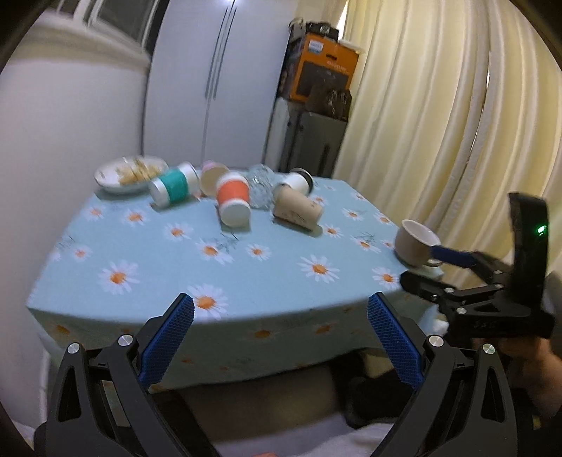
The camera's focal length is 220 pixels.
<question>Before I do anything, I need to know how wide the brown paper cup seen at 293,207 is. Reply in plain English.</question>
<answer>The brown paper cup seen at 293,207 is approximately 0.057m in width.</answer>
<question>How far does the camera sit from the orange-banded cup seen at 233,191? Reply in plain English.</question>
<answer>Seen from the camera, the orange-banded cup seen at 233,191 lies at a depth of 0.379m.</answer>
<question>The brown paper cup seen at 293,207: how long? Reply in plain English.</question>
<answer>Physically, the brown paper cup seen at 293,207 is about 0.089m in length.</answer>
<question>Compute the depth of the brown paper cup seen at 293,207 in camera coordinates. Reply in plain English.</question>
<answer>Relative to the camera, the brown paper cup seen at 293,207 sits at a depth of 0.408m.</answer>
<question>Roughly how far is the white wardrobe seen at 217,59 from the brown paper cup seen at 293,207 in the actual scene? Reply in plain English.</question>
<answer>The straight-line distance between the white wardrobe seen at 217,59 and the brown paper cup seen at 293,207 is 1.514m.</answer>
